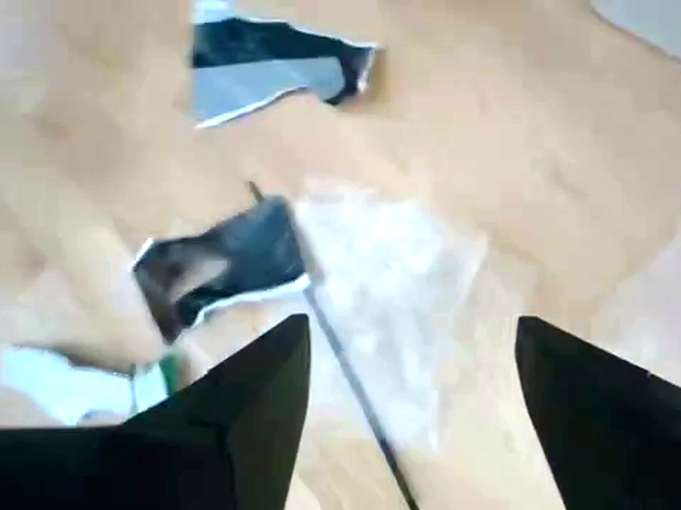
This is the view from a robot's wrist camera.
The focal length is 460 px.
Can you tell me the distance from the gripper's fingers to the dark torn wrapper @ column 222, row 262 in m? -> 0.142
